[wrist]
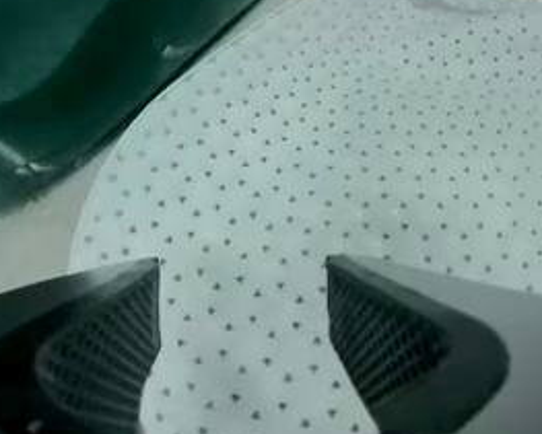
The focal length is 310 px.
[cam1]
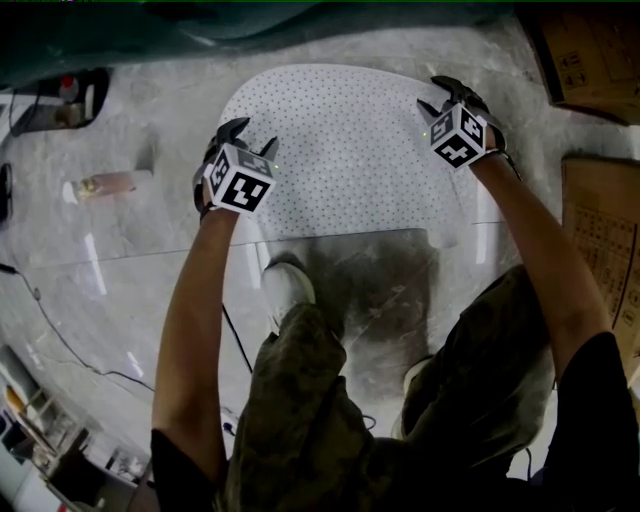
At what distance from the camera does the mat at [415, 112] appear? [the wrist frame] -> 8.9 inches from the camera.
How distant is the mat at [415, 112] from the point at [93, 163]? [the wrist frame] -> They're about 10.8 inches apart.
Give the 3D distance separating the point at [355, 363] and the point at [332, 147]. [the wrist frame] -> That's roughly 6.1 inches.
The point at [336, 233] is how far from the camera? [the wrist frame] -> I'd estimate 7.6 inches.
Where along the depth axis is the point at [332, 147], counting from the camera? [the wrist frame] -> Roughly 8.7 inches.
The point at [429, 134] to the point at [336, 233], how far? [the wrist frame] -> About 4.1 inches.
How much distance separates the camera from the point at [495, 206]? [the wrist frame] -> Around 7.1 inches.
